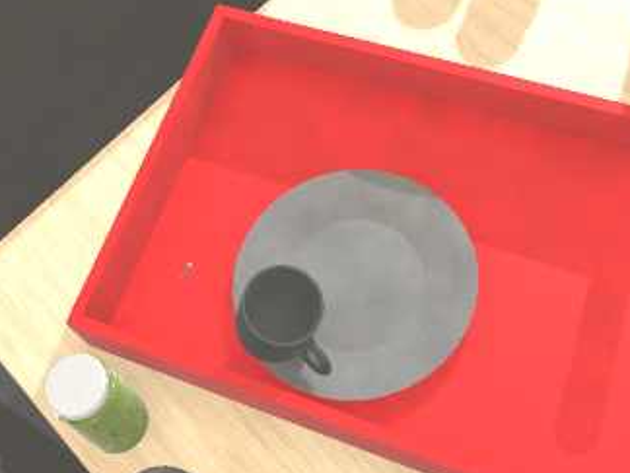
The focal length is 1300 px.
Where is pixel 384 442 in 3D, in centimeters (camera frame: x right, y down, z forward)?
(6.3, 19.0, 122.8)

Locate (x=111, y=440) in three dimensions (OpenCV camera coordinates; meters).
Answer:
(-0.203, 0.205, 1.297)

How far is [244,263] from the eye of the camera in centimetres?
138.6

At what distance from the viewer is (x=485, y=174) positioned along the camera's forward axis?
1393mm

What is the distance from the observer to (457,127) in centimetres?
142.0

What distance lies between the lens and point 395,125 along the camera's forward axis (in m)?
1.434

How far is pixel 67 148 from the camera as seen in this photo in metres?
1.702

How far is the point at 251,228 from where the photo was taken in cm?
139.9

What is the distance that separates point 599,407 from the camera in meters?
1.280

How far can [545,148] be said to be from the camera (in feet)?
4.568

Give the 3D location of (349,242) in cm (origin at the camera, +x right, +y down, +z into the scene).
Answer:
(3.5, 0.6, 138.5)

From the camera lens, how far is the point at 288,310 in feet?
4.422
